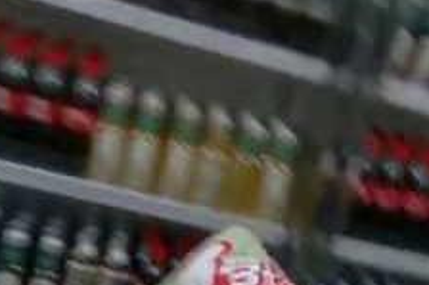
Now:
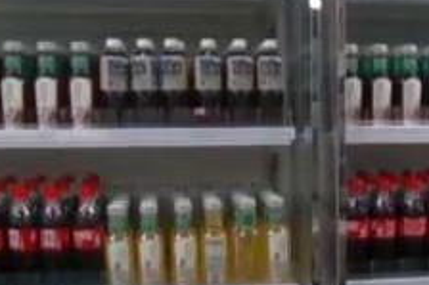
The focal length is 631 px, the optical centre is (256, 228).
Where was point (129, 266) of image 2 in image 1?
[116, 161]
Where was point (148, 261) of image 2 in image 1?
[138, 161]
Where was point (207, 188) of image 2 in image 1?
[219, 102]
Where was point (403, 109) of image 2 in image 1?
out of view
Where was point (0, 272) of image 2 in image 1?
out of view
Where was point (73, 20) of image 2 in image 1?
out of view
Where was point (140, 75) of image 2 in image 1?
out of view
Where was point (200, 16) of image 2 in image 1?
out of view
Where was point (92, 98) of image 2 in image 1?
out of view
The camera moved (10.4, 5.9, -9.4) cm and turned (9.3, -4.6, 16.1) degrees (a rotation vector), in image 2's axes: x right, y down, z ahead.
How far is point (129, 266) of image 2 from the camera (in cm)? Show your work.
In image 1: (116, 161)
Lens distortion: small
Without the rotation = (116, 161) rotated by (-9.3, 4.6, -16.1) degrees = (169, 297)
Disparity in x = 169 − 129 = 40 px
Pixels from centre = 169 − 256 = -87 px
Depth = (focal length × move right − pixels from centre × move ahead) / disparity = (631 × 10.4 − (-87) × (-9.4)) / 40 = (6562.4 − 817.8) / 40 = 5744.6 / 40 = 143.6 cm
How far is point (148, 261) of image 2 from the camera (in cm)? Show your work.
In image 1: (138, 161)
Lens distortion: small
Without the rotation = (138, 161) rotated by (-9.3, 4.6, -16.1) degrees = (190, 290)
Disparity in x = 190 − 148 = 42 px
Pixels from centre = 190 − 256 = -66 px
Depth = (focal length × move right − pixels from centre × move ahead) / disparity = (631 × 10.4 − (-66) × (-9.4)) / 42 = (6562.4 − 620.4) / 42 = 5942 / 42 = 141.5 cm
